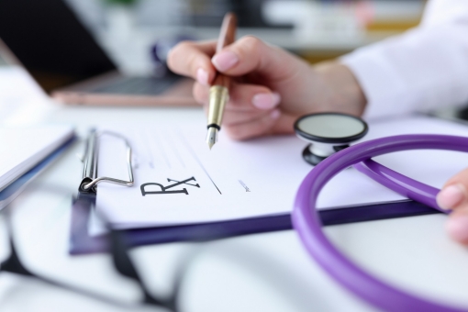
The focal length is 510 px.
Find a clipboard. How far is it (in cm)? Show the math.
Pixel: (201, 228)
Edges: (72, 209), (438, 212)
Apparent span = sqrt((438 - 72)**2 + (212 - 209)**2) = 366 px
Actual span ~ 19.6 cm
Distance from the camera = focal length * actual span / apparent span = 510 * 19.6 / 366 = 27.3 cm
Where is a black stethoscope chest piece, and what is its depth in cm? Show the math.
Pixel: (328, 134)
Edges: (299, 138), (366, 124)
Apparent span = sqrt((366 - 299)**2 + (138 - 124)**2) = 68 px
Actual span ~ 4.5 cm
Distance from the camera = focal length * actual span / apparent span = 510 * 4.5 / 68 = 33.8 cm
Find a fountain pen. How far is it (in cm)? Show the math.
Pixel: (220, 83)
Edges: (210, 149), (230, 13)
Apparent span = sqrt((230 - 210)**2 + (149 - 13)**2) = 137 px
Actual span ~ 9.4 cm
Distance from the camera = focal length * actual span / apparent span = 510 * 9.4 / 137 = 35.0 cm
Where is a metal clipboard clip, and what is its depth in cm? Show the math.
Pixel: (93, 163)
Edges: (94, 191), (106, 131)
Apparent span = sqrt((106 - 94)**2 + (191 - 131)**2) = 61 px
Actual span ~ 3.8 cm
Distance from the camera = focal length * actual span / apparent span = 510 * 3.8 / 61 = 31.8 cm
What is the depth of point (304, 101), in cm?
44.2
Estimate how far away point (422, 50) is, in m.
0.490
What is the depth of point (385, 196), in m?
0.297
